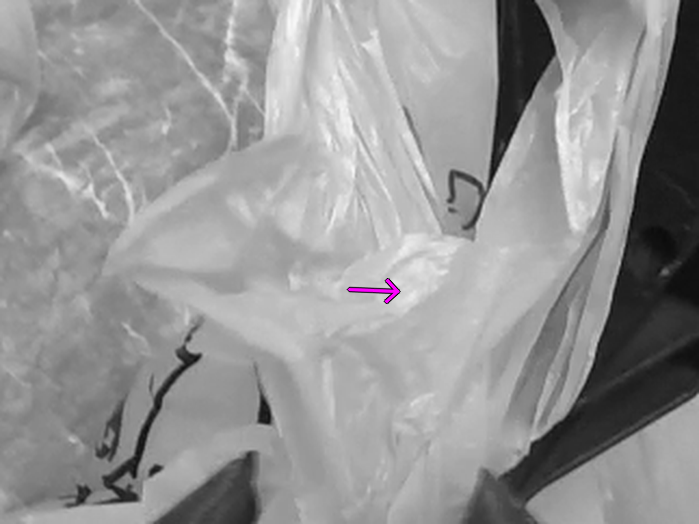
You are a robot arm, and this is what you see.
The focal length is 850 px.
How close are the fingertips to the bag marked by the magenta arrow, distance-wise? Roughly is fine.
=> 4 cm.
